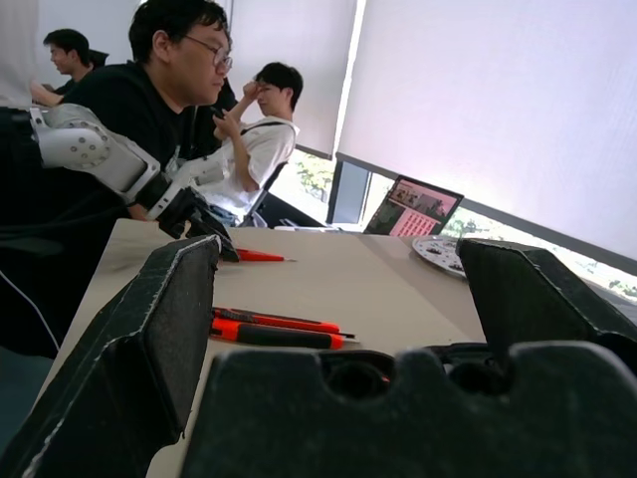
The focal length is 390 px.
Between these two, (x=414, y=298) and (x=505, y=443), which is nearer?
(x=505, y=443)

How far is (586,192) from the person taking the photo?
0.821 metres

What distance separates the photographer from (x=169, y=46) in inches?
33.09

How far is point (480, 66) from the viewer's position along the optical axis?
3.453 feet

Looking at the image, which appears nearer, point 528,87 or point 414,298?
point 414,298

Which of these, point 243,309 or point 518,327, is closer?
point 518,327

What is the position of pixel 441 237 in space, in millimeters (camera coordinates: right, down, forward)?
(245, 2, 762)

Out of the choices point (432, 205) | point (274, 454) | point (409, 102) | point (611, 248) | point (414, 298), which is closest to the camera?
point (274, 454)

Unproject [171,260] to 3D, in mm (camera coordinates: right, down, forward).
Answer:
(-27, 5, 75)

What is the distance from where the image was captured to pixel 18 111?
1.292ft

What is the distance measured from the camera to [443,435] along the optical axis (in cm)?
4.0

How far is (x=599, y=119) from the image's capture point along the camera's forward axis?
0.807 metres

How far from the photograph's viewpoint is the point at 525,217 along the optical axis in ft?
3.028

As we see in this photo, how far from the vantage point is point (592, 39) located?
816 millimetres

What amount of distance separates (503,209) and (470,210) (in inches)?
3.34

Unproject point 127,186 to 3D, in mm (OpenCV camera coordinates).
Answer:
(-219, -58, 459)

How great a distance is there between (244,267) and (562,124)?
2.596 feet

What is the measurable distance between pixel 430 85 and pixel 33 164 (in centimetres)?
111.3

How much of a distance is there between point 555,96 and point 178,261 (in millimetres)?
1035

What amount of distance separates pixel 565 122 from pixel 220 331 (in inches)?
34.80

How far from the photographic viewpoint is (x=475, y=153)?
41.49 inches

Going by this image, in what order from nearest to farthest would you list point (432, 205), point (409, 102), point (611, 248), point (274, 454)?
point (274, 454) → point (611, 248) → point (432, 205) → point (409, 102)

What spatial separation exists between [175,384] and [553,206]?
0.983 m
